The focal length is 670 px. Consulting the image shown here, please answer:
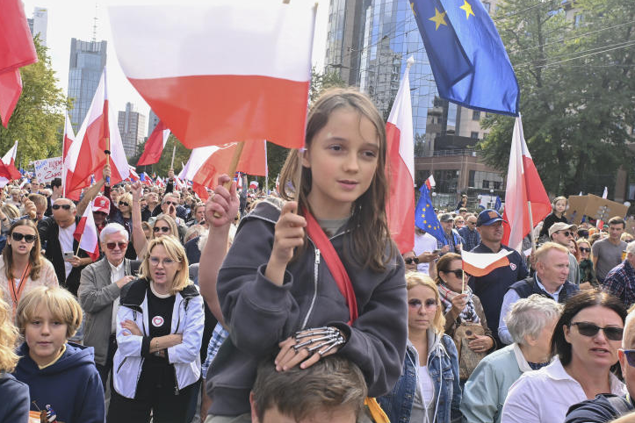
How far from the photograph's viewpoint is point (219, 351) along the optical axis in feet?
6.58

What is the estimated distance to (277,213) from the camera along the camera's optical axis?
2079mm

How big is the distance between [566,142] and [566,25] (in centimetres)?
669

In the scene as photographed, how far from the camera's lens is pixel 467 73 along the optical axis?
3667 mm

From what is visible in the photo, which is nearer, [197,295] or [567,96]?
[197,295]

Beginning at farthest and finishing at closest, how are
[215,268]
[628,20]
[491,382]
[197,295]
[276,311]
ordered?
1. [628,20]
2. [197,295]
3. [491,382]
4. [215,268]
5. [276,311]

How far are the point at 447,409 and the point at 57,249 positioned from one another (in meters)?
5.57

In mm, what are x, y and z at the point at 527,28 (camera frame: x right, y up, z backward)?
(11871, 10362, -38761)

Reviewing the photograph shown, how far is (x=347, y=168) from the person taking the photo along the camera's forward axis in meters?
2.03

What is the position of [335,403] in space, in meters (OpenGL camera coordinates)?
(0.05, -0.50, -1.75)

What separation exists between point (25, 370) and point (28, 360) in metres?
0.07

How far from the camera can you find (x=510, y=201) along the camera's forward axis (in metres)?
8.35

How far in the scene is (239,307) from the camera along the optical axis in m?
1.80

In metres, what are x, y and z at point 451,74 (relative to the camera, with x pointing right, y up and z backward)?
(0.73, 0.75, -3.70)

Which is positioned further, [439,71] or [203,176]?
[203,176]

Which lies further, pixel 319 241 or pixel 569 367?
pixel 569 367

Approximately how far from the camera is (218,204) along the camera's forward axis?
2371 millimetres

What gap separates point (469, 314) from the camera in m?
5.81

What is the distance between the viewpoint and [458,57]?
12.0 ft

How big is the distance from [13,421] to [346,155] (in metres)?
1.62

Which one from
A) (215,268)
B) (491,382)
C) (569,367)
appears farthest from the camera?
(491,382)

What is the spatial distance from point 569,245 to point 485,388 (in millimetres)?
6600

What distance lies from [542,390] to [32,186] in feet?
79.5
